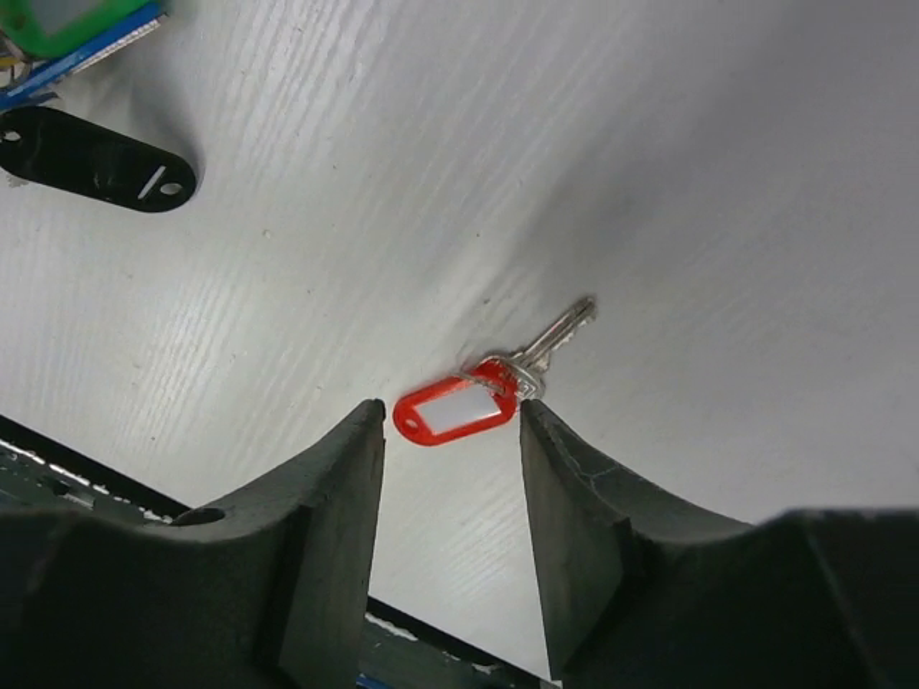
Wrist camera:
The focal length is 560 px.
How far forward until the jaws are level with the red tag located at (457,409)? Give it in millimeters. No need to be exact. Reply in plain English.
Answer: The red tag located at (457,409) is 26 mm ahead.
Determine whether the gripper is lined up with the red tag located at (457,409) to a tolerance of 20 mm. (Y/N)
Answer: N
